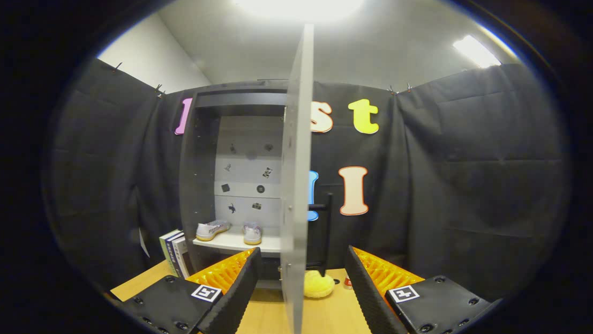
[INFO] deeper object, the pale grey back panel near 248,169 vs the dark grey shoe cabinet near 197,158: pale grey back panel
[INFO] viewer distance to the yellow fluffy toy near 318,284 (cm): 55.0
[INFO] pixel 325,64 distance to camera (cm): 174.6
